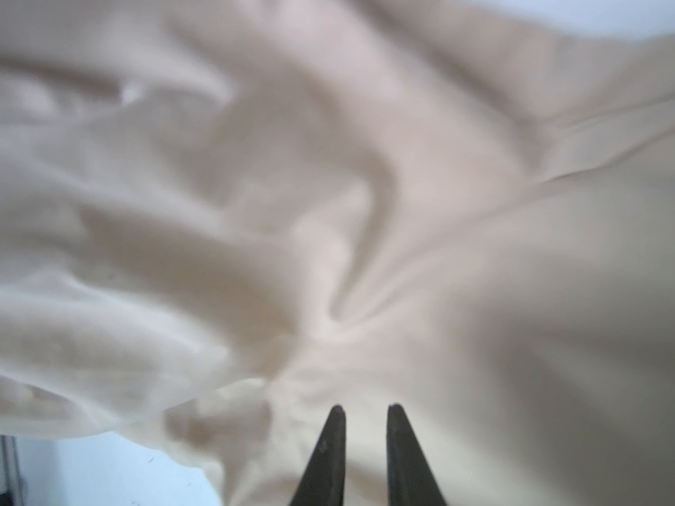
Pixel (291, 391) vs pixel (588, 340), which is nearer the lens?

The nearer one is pixel (588, 340).

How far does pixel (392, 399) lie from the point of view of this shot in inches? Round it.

Around 6 in.

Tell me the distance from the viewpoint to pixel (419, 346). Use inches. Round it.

Somewhere near 6 in.

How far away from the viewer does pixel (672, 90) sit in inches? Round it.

It's about 5 in away.

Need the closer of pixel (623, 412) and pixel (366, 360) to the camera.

Closer: pixel (623, 412)

